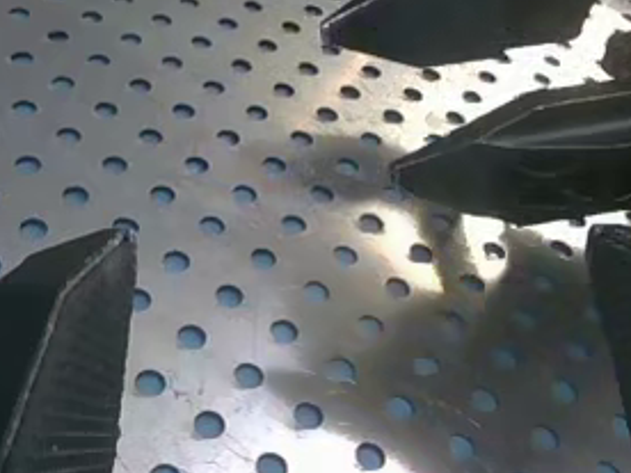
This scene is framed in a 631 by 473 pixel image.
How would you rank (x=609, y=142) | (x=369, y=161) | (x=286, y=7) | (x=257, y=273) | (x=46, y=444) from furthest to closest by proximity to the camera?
(x=286, y=7)
(x=369, y=161)
(x=257, y=273)
(x=609, y=142)
(x=46, y=444)

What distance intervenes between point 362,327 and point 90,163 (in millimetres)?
80

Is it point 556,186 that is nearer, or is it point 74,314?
point 74,314

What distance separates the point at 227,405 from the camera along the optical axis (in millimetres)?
189

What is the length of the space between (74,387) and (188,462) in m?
0.102

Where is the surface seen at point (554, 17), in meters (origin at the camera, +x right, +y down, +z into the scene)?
(0.064, -0.059, 0.239)

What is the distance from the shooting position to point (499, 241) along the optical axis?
245mm

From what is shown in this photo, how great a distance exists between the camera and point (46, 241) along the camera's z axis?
20.5cm

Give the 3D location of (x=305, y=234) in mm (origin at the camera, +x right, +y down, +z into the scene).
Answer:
(-3, -1, 228)

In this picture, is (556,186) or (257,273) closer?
(556,186)

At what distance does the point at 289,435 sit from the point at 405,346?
0.128 ft

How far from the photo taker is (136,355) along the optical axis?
0.191 metres

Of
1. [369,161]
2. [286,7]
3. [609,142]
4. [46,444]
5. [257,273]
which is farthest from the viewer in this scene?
[286,7]

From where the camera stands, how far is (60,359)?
0.253 feet

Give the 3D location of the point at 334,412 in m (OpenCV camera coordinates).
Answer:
(0.004, 0.037, 0.194)

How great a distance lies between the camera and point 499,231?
9.78 inches

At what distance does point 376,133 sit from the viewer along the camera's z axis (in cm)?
26.3

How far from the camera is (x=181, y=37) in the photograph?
0.887 ft

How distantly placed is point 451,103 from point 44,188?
131 millimetres

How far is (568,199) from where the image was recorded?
7.35 inches

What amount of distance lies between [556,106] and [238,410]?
0.090 m

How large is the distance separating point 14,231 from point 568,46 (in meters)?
0.213

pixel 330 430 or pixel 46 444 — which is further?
pixel 330 430
